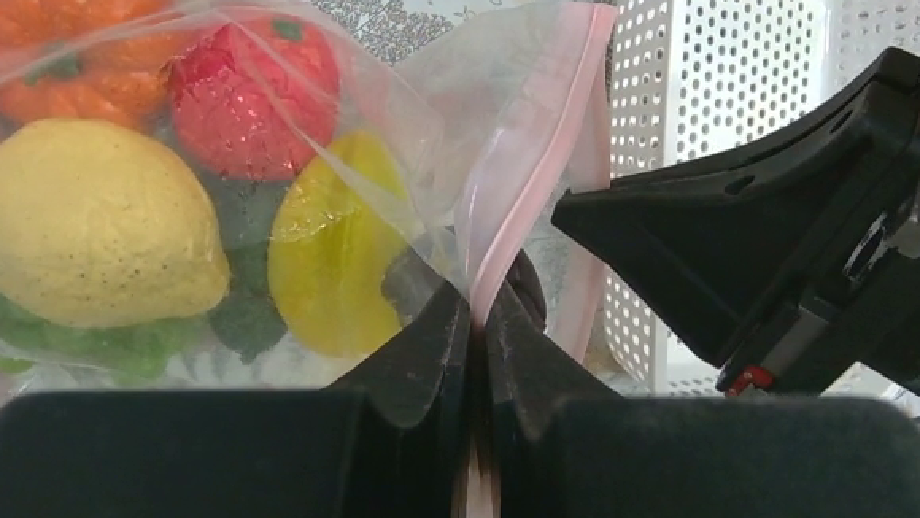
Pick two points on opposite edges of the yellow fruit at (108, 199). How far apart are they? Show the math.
True span ≈ 7.6 cm
Opposite edges: (108, 123), (108, 326)
Span in pixels = 326 − 123 = 203 px
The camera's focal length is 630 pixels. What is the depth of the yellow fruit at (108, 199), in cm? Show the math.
Distance from the camera = focal length × true span ÷ span in pixels = 630 × 7.6 ÷ 203 = 23.6 cm
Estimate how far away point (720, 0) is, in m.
0.415
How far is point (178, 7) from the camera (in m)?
0.266
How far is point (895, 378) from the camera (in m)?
0.170
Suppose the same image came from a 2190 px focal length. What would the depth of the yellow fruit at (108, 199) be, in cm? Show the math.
Distance from the camera = focal length × true span ÷ span in pixels = 2190 × 7.6 ÷ 203 = 82.0 cm
